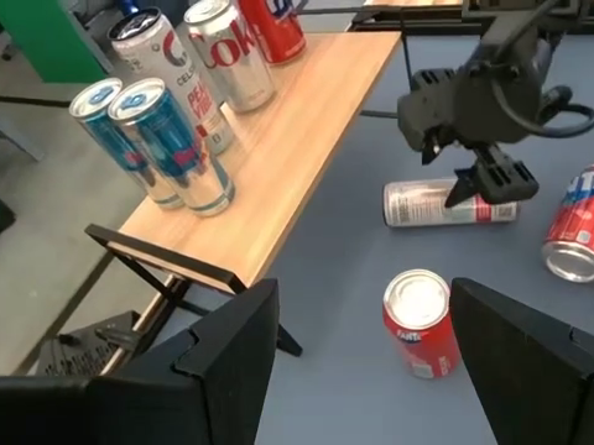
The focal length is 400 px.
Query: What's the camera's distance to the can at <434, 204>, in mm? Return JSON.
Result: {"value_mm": 451}
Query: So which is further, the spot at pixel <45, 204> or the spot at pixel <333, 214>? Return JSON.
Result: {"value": "spot at pixel <45, 204>"}
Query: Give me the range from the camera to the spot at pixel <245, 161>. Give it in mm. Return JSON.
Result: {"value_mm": 412}
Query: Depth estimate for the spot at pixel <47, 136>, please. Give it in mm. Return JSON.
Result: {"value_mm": 2272}
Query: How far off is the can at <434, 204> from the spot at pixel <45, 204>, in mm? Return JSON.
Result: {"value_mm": 1940}
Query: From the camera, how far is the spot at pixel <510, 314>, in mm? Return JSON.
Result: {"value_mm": 77}
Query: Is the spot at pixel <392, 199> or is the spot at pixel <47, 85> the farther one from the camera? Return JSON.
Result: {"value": "spot at pixel <47, 85>"}
